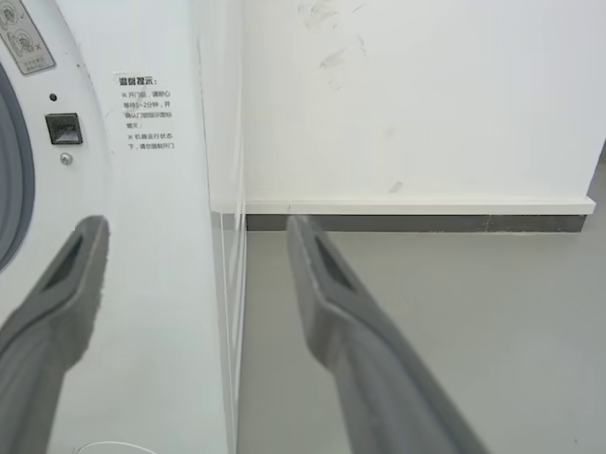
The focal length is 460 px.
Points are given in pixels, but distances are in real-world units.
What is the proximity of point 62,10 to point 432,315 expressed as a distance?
0.754 m

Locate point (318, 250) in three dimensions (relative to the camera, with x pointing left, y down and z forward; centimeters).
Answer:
(-0.3, 0.5, 10.0)

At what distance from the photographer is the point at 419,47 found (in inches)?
32.20

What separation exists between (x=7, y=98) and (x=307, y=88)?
63.9 centimetres

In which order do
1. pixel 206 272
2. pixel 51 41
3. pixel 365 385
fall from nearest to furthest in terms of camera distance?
pixel 365 385
pixel 51 41
pixel 206 272

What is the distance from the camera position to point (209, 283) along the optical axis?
0.334m

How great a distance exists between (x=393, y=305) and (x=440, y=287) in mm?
101

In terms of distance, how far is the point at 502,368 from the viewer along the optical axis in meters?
0.754

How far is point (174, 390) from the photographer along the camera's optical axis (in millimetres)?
403

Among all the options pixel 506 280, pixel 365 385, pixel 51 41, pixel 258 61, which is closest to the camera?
pixel 365 385

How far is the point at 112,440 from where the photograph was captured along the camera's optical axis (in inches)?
17.73

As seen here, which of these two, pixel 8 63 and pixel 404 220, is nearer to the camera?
pixel 8 63

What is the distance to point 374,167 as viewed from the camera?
94.4 cm

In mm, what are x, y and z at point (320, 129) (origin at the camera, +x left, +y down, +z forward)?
(-30, -187, 893)

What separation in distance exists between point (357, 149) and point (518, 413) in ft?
1.614

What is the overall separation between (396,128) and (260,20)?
31.9 cm

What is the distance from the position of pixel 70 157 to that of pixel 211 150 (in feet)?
0.326

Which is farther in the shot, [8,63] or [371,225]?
[371,225]

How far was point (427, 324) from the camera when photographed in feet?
2.694

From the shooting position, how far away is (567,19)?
80.9 cm

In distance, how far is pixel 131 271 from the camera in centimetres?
32.2

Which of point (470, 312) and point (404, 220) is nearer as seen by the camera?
point (470, 312)

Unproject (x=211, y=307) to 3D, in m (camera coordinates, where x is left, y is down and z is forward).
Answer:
(0.070, 0.062, 0.348)
